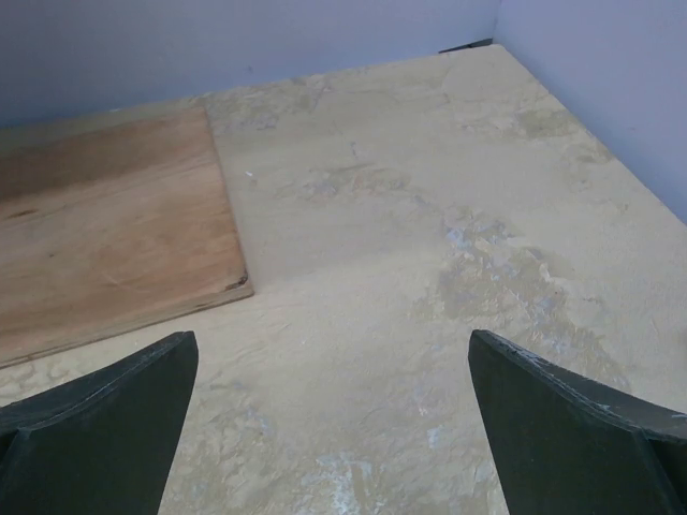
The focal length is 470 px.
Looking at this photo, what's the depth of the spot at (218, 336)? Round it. About 0.28 m
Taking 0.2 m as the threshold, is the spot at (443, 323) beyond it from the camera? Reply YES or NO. YES
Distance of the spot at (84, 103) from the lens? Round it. About 0.45 m
